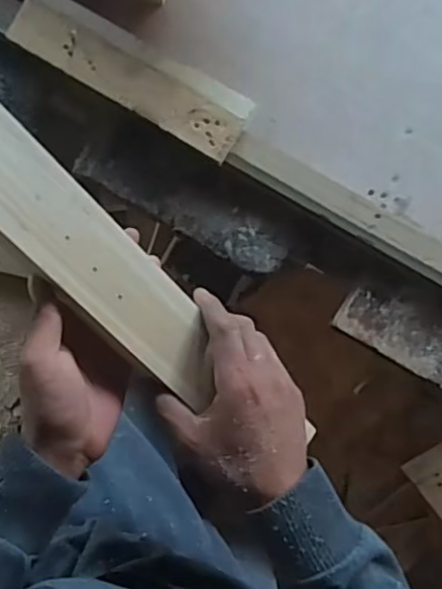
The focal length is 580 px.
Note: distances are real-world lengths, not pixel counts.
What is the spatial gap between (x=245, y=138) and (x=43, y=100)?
225mm

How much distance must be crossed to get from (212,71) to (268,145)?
0.098m

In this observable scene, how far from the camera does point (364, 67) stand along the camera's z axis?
0.663 m

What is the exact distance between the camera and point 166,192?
62.6 centimetres

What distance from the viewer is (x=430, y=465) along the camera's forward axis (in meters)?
0.985

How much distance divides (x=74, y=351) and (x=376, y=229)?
1.125 feet

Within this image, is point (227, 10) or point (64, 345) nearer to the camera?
point (64, 345)

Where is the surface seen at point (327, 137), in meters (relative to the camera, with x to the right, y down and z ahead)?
(0.101, -0.158, 0.645)

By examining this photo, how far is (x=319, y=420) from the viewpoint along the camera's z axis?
129.3 cm

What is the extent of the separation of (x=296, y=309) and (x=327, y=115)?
625 millimetres

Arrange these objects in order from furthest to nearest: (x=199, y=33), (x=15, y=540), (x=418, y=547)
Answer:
(x=418, y=547) → (x=199, y=33) → (x=15, y=540)

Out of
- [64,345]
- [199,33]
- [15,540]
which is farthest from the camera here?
[199,33]

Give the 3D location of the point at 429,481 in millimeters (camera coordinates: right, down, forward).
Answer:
(320, 303, 980)

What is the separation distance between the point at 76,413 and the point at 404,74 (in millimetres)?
504

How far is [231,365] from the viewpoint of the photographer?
400 millimetres

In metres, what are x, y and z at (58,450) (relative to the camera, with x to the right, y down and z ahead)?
(-0.108, 0.104, 0.363)

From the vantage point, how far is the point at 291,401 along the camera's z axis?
418mm

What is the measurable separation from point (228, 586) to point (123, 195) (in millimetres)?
394

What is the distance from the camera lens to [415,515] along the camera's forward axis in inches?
52.40

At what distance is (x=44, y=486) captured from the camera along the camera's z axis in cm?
35.1

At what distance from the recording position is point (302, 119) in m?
0.646
